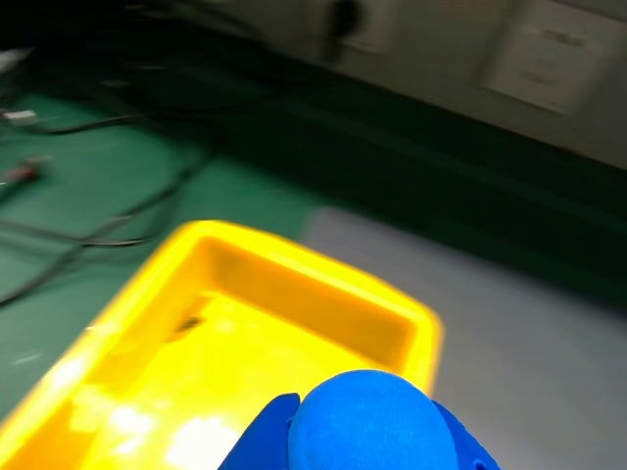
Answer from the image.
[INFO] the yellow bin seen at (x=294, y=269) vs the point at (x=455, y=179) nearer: yellow bin seen at (x=294, y=269)
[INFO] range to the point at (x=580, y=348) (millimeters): 175
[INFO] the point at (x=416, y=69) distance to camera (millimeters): 291
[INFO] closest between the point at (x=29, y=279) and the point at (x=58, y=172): point at (x=29, y=279)
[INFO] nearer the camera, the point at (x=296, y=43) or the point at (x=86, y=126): point at (x=86, y=126)
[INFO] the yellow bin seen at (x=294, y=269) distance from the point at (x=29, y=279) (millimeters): 135
